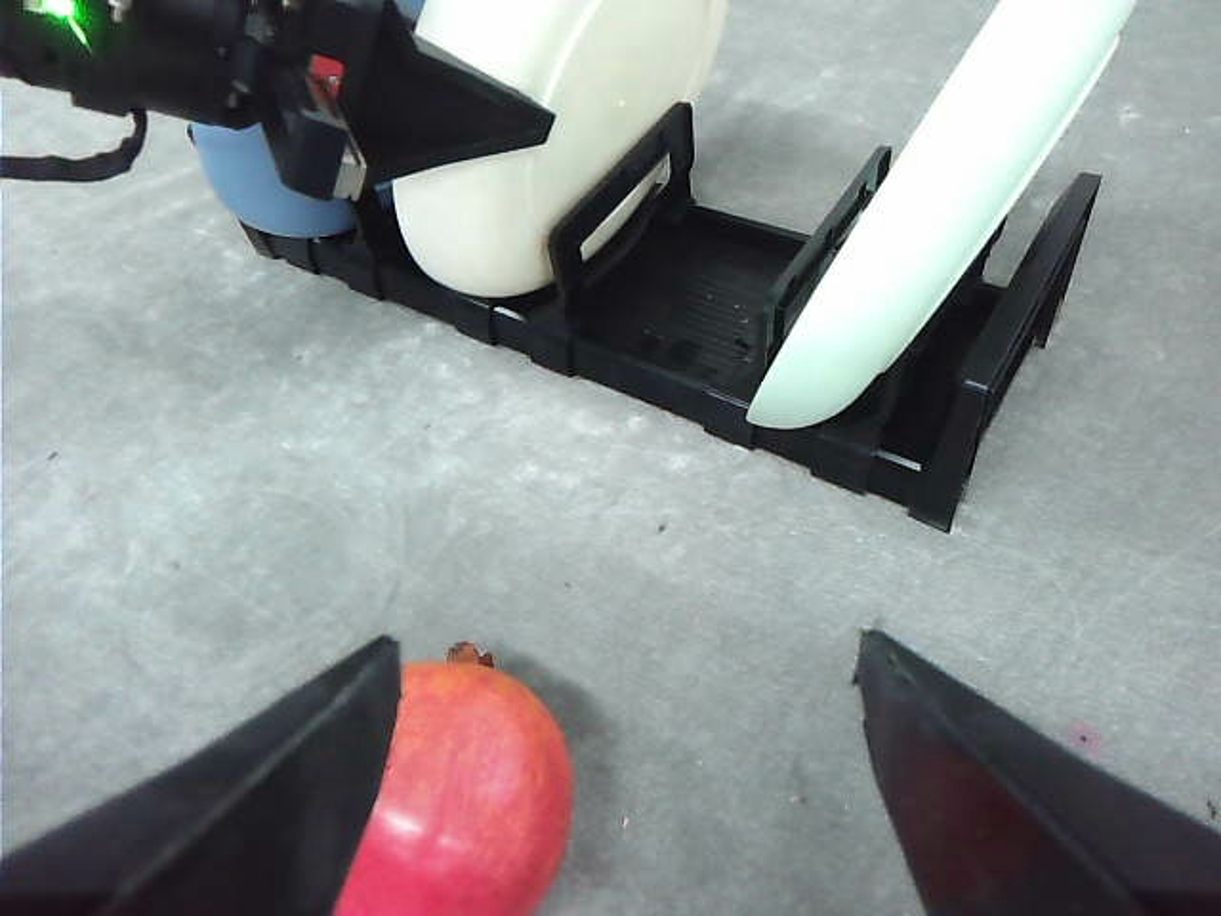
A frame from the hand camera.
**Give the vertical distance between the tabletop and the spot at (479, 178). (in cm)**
It's 10.3 centimeters up.

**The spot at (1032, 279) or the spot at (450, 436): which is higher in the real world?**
It's the spot at (1032, 279).

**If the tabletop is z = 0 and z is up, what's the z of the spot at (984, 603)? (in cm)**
It's 0.0 centimeters up.

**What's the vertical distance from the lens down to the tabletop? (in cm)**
It's 28.5 centimeters up.

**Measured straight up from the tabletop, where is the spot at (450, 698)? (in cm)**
It's 6.1 centimeters up.

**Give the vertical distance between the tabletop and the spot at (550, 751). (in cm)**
It's 4.5 centimeters up.

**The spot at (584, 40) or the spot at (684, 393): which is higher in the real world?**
It's the spot at (584, 40).

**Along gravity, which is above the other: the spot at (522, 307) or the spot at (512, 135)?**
It's the spot at (512, 135).

